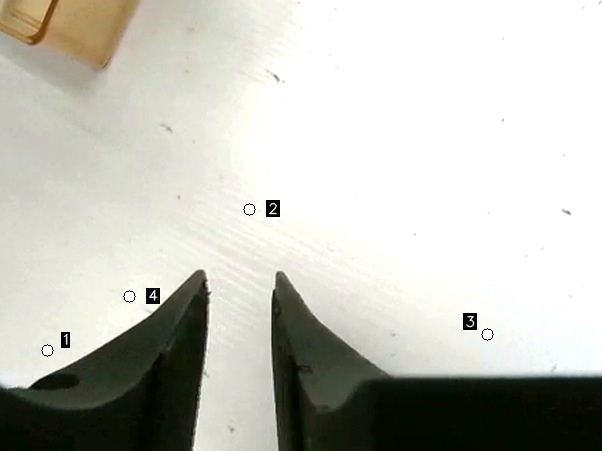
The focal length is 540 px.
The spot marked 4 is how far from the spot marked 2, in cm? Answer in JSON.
{"answer_cm": 8.1}
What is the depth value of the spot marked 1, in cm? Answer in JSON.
{"answer_cm": 29.1}
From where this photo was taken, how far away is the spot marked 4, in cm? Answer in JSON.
{"answer_cm": 28.3}
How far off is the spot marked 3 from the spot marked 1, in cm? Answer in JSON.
{"answer_cm": 23.2}
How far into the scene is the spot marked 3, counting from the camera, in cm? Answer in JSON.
{"answer_cm": 26.3}
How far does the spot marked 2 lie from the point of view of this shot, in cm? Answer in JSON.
{"answer_cm": 27.4}
